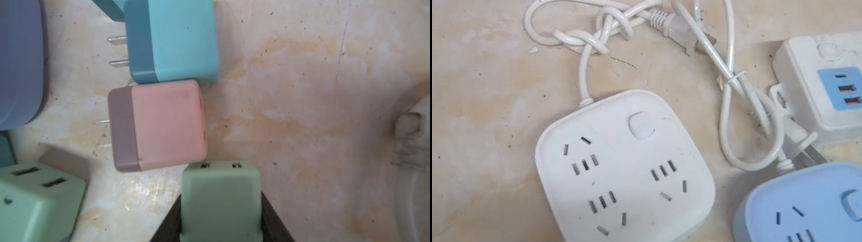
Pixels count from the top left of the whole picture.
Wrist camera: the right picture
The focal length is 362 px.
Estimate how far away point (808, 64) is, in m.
0.270
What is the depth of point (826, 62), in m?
0.272
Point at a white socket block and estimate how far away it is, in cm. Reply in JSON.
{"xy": [623, 186], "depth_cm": 21.9}
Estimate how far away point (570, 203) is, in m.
0.213
